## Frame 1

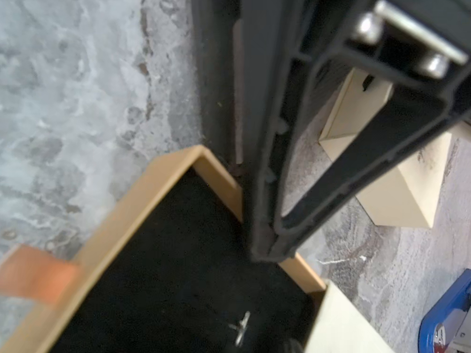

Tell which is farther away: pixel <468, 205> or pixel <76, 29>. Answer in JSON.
{"result": "pixel <468, 205>"}
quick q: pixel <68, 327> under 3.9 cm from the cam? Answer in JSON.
{"result": false}
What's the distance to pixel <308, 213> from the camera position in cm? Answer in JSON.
{"result_cm": 9}
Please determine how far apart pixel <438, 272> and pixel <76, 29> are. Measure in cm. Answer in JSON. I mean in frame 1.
{"result_cm": 32}
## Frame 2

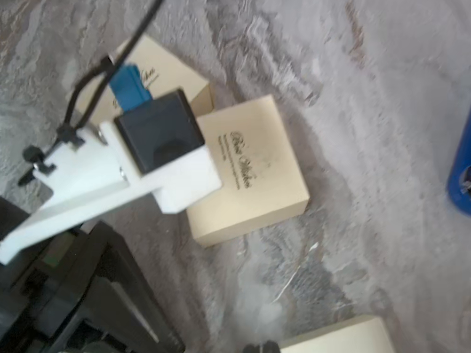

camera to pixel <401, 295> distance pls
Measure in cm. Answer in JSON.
{"result_cm": 21}
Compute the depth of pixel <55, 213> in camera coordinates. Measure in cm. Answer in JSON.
{"result_cm": 13}
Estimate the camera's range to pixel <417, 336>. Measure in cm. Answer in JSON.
{"result_cm": 20}
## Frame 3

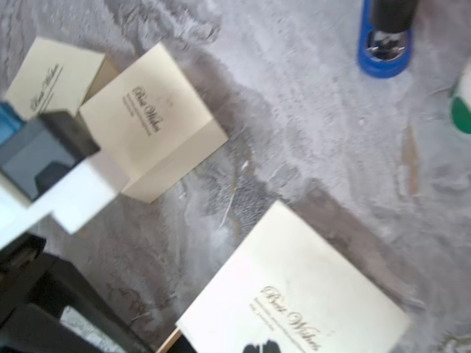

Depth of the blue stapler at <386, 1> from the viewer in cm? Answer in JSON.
{"result_cm": 18}
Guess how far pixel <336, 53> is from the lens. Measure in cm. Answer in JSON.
{"result_cm": 24}
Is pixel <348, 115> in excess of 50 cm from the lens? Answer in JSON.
{"result": false}
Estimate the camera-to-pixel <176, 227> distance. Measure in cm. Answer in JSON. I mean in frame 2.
{"result_cm": 24}
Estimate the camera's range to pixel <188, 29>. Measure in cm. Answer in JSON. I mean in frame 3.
{"result_cm": 29}
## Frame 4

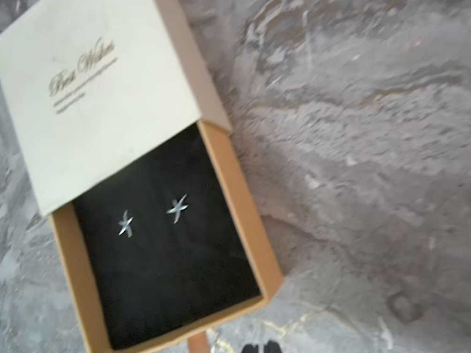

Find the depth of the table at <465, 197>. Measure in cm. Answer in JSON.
{"result_cm": 12}
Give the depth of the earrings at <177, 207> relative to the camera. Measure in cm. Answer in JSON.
{"result_cm": 17}
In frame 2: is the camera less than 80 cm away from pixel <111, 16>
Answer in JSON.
{"result": true}
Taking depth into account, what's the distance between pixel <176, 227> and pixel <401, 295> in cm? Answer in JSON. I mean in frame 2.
{"result_cm": 17}
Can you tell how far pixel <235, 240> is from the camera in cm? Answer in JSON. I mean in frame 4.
{"result_cm": 15}
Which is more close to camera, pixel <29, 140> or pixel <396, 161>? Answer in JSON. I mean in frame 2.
{"result": "pixel <396, 161>"}
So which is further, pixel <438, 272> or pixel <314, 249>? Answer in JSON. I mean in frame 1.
{"result": "pixel <438, 272>"}
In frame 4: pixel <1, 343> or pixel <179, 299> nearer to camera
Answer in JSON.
{"result": "pixel <179, 299>"}
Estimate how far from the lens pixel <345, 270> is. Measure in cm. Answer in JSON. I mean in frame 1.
{"result_cm": 18}
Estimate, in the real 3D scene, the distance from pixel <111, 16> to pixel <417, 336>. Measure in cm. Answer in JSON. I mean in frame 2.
{"result_cm": 37}
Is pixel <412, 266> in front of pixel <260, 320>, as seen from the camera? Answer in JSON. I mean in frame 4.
{"result": true}
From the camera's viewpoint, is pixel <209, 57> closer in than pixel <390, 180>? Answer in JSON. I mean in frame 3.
{"result": false}
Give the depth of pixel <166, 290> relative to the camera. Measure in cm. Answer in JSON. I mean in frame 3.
{"result_cm": 23}
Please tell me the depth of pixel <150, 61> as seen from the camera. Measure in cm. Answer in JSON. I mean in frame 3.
{"result_cm": 24}
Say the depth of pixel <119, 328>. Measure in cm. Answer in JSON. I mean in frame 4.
{"result_cm": 17}
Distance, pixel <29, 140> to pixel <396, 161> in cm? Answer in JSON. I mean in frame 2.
{"result_cm": 31}
